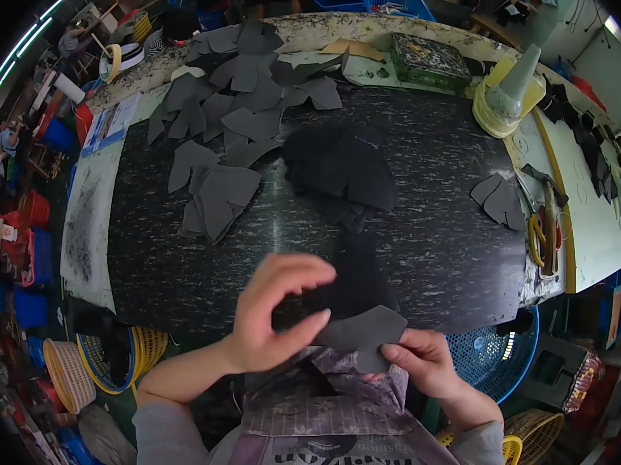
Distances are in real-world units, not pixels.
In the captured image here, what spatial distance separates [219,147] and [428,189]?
0.319 m

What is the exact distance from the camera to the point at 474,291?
27.7 centimetres

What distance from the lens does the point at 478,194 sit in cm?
29.6

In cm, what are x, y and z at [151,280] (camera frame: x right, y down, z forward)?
(-25.9, 7.5, 32.0)

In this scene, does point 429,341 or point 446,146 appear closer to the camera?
point 429,341

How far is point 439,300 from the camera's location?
283mm

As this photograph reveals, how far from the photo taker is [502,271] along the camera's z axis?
277mm

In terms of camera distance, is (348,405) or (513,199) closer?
(348,405)

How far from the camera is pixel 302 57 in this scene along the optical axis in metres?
0.384

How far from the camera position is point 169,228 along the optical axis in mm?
328

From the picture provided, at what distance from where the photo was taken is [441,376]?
18.4 centimetres

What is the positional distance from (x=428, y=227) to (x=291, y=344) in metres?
0.235

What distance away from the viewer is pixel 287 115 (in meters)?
0.336

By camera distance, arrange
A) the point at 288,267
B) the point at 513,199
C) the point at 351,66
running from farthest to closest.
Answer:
the point at 351,66, the point at 513,199, the point at 288,267

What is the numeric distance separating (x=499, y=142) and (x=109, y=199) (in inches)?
29.39

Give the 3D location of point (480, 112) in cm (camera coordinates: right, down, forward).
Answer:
(28.8, -21.0, 29.2)

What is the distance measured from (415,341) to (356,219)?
16.2cm

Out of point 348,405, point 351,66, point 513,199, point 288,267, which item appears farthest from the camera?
point 351,66

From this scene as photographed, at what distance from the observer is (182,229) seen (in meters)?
0.322

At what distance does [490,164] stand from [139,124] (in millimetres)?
674

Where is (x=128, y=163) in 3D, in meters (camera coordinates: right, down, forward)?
(-0.363, -0.140, 0.357)

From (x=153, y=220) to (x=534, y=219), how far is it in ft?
2.188
